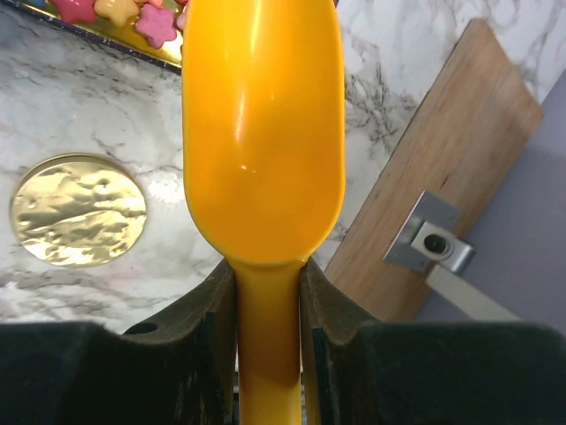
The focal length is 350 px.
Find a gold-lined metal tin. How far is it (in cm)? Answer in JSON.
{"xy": [80, 208], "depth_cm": 23.6}
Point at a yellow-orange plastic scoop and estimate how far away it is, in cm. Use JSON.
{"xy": [263, 68], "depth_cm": 13.5}
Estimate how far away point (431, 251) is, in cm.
40.8
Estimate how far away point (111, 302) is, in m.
0.292
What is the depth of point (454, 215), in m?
0.467
